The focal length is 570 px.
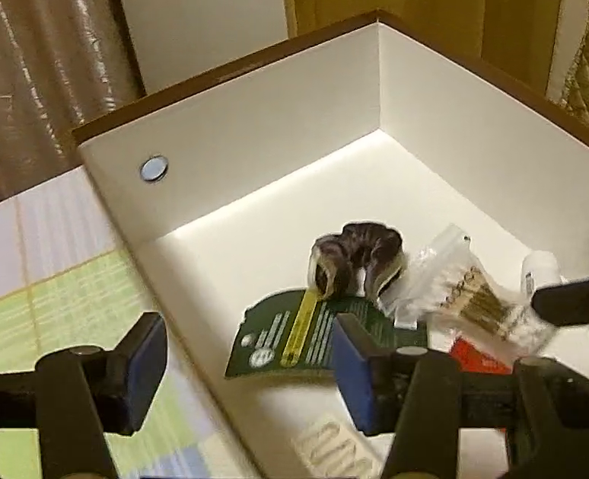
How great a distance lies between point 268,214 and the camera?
1.393 ft

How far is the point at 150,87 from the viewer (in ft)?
4.321

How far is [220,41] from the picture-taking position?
2.499 ft

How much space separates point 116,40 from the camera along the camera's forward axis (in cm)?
126.0

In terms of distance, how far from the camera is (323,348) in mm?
309

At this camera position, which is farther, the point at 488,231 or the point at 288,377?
the point at 488,231

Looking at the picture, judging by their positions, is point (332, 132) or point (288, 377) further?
point (332, 132)

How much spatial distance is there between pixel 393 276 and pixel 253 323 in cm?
9.0

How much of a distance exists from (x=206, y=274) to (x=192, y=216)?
5.3 cm

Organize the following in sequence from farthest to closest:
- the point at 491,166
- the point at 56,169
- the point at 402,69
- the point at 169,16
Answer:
the point at 56,169 > the point at 169,16 > the point at 402,69 > the point at 491,166

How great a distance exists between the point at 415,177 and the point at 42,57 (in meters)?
1.103

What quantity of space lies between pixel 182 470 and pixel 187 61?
79.2 centimetres

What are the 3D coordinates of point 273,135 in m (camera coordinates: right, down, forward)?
(-0.015, -0.077, 0.415)

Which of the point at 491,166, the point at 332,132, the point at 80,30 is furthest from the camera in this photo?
the point at 80,30

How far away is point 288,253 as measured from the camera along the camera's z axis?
399 millimetres

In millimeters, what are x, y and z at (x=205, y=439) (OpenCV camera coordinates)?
(-49, 116, 310)

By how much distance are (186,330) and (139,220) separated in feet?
0.295

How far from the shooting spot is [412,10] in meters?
0.627

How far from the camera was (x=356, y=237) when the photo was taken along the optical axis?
0.361m

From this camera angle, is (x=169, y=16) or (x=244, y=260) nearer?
(x=244, y=260)

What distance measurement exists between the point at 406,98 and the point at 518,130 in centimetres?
11.3

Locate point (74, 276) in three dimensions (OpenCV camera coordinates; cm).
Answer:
(-16.2, 3.0, 39.9)

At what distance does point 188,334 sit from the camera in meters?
0.356
